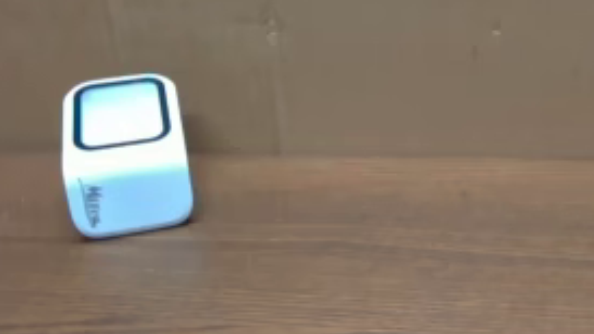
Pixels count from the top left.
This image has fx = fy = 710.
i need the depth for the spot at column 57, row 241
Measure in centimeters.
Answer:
54.8cm
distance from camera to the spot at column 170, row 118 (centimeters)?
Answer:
56.4cm
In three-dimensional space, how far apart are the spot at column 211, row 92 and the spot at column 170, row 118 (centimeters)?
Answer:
10.5cm
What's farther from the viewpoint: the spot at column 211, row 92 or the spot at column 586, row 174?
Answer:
the spot at column 211, row 92
